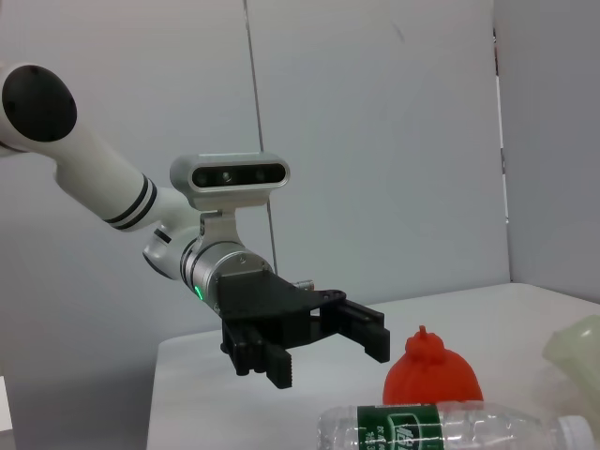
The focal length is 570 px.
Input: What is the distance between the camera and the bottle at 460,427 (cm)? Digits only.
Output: 36.7
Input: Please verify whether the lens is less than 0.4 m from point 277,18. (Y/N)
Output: N
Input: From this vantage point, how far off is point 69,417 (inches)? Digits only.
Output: 32.9
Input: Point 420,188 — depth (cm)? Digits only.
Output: 94.9
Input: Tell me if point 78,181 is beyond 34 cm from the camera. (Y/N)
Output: Y
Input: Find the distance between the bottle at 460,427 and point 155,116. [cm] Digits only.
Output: 64.1
